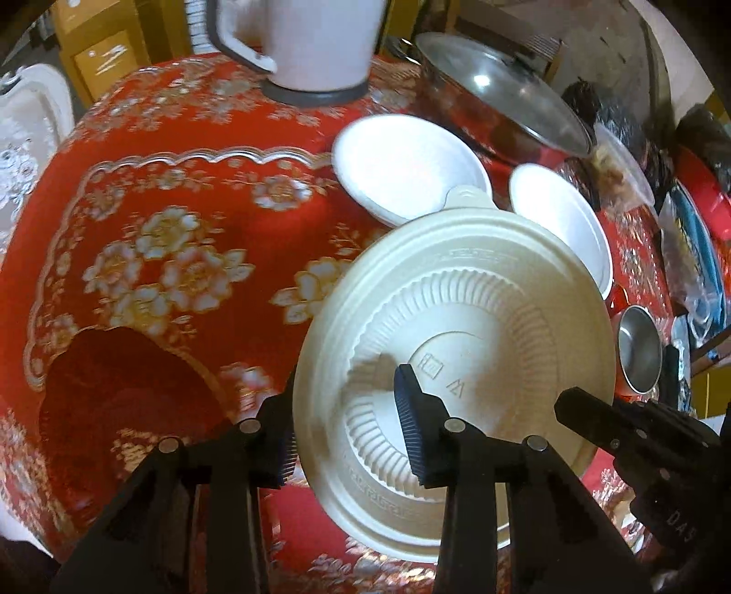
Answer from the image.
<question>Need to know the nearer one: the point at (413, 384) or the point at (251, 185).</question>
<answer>the point at (413, 384)</answer>
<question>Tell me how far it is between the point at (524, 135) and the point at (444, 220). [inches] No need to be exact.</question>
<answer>about 9 inches</answer>
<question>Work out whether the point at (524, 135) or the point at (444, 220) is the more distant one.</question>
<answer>the point at (524, 135)</answer>
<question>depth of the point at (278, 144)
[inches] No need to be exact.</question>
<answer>about 10 inches</answer>
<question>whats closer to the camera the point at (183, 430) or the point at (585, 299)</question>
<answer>the point at (585, 299)</answer>
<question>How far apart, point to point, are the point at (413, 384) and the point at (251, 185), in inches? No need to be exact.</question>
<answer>about 8 inches</answer>
